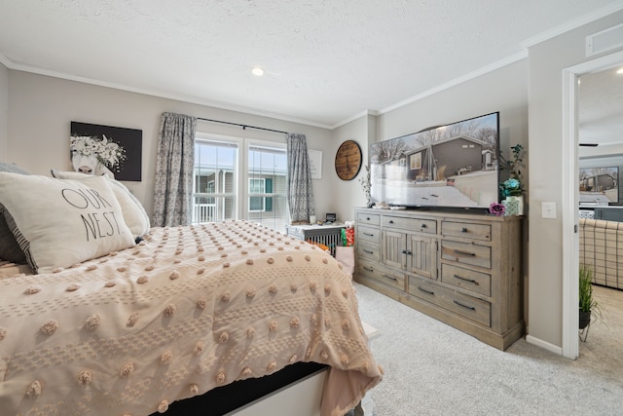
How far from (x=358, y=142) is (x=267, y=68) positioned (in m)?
1.95

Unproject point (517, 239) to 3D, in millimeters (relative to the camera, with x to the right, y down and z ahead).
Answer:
(1868, 283, 2107)

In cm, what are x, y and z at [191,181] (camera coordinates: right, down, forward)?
(-170, -37, 329)

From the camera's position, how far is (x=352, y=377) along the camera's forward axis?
1.04 meters

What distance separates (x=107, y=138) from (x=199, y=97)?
1.24m

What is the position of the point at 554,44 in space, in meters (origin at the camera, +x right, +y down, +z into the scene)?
(2.00, -1.35, 1.91)

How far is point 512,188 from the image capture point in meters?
2.10

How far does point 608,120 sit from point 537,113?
3.97 metres

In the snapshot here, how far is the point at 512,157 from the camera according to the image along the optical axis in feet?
7.57

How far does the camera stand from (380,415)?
1.34m

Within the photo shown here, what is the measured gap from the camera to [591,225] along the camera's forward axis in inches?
128

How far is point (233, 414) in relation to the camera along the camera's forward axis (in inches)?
35.2

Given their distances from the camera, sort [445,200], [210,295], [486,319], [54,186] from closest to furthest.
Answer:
[210,295] → [54,186] → [486,319] → [445,200]

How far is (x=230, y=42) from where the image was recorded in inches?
83.0

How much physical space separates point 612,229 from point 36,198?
5511 mm

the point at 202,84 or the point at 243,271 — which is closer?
the point at 243,271

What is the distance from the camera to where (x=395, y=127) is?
3525 millimetres

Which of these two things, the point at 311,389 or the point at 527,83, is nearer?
the point at 311,389

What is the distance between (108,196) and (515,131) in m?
3.37

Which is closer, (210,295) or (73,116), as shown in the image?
(210,295)

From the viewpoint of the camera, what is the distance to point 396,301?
2.84 meters

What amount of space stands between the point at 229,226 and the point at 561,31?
125 inches

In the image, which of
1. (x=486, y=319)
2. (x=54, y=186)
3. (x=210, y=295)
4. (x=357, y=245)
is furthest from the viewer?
(x=357, y=245)
